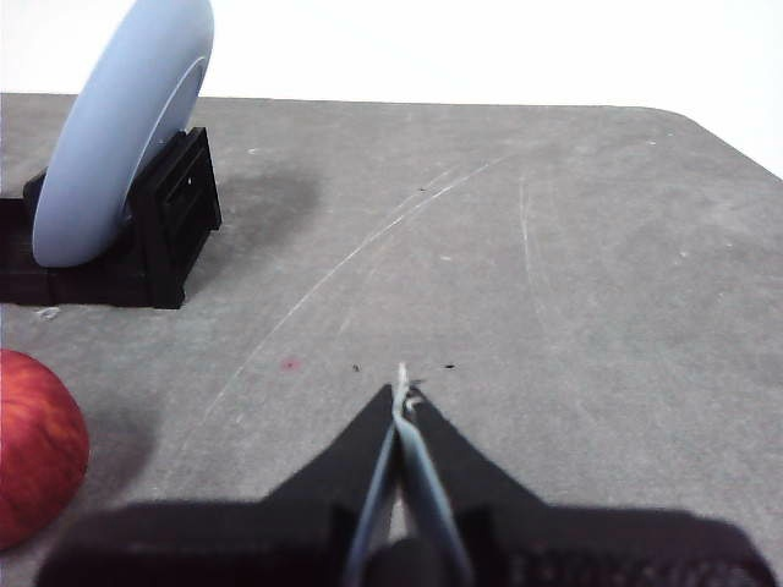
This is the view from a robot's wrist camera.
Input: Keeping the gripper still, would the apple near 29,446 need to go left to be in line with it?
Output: no
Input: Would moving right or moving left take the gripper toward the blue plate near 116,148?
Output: left
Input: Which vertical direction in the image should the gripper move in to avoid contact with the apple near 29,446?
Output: up
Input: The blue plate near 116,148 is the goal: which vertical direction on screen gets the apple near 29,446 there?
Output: up
